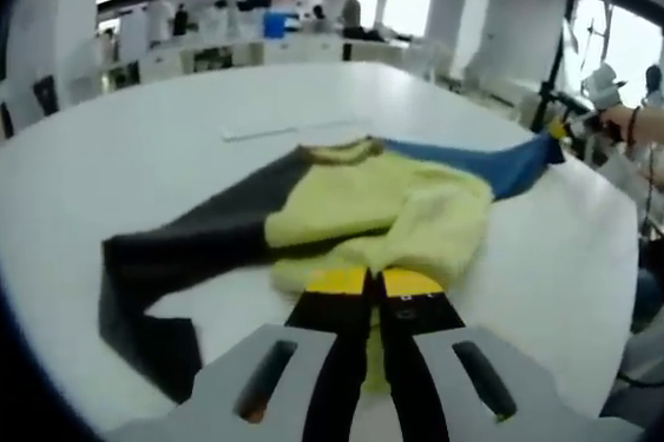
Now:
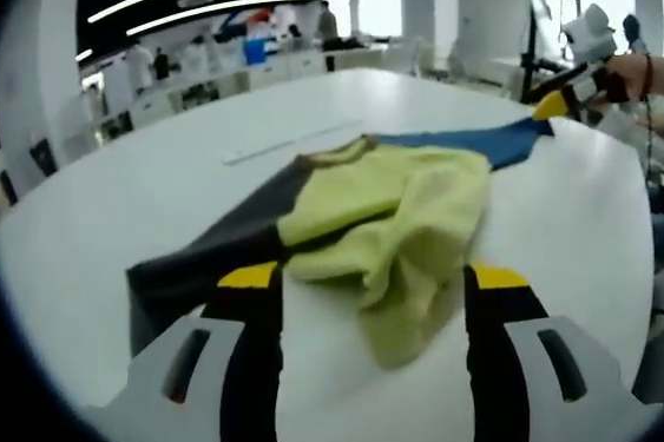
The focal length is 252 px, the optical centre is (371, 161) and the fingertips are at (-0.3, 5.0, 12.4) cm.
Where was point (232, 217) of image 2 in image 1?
[219, 202]
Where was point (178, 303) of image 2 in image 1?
[150, 287]
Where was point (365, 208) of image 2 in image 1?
[359, 220]
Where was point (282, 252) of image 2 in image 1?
[265, 254]
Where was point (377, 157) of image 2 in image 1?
[381, 163]
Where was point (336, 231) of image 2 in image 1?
[326, 241]
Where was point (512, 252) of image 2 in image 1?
[499, 293]
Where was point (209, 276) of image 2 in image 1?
[184, 264]
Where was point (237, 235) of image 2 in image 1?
[222, 224]
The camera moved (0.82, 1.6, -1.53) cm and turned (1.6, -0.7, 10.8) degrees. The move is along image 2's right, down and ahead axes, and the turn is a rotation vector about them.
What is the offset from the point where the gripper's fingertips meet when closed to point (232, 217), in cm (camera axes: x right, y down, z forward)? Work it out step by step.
Same point in image 1: (219, 202)
Lens distortion: too large to triangulate
Depth ≈ 25.3 cm
Right of the camera ≈ -15.9 cm
Down from the camera ≈ 6.4 cm
From the fingertips = (right, down, depth) − fingertips = (-15.9, 6.4, 25.3) − (-0.3, 5.0, 12.4) = (-15.6, 1.4, 12.9) cm
Between the fingers? no
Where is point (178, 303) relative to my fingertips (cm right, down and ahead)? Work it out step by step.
Same point in image 1: (150, 287)
Lens distortion: too large to triangulate
Depth ≈ 13.9 cm
Right of the camera ≈ -16.3 cm
Down from the camera ≈ 12.0 cm
From the fingertips = (right, down, depth) − fingertips = (-16.3, 12.0, 13.9) − (-0.3, 5.0, 12.4) = (-16.0, 7.0, 1.5) cm
Between the fingers? no
